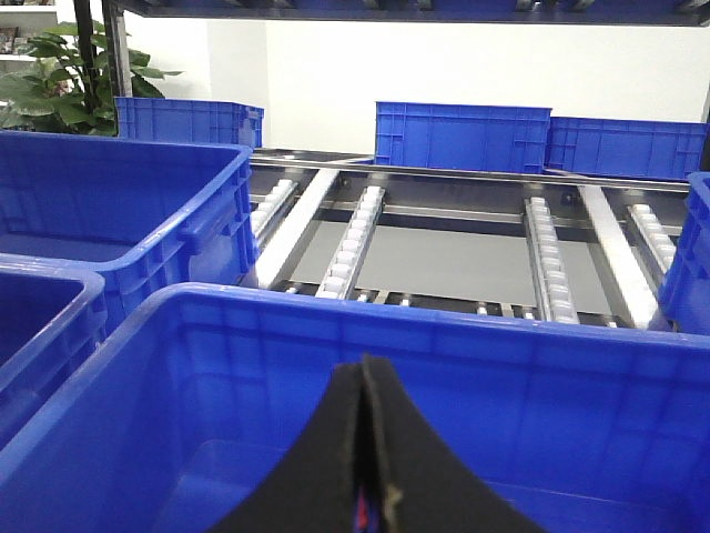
Query: Whether the blue crate seen at column 582, row 421 is to the gripper's right. Reply YES or NO.
Result: YES
Query: Would the blue crate seen at column 582, row 421 remain out ahead of the end effector after it moves 50 cm forward? Reply YES or NO.
Result: NO
Query: In the end effector frame, what up/down move lines me up with the blue crate seen at column 582, row 421?
Result: Down 17.5 cm
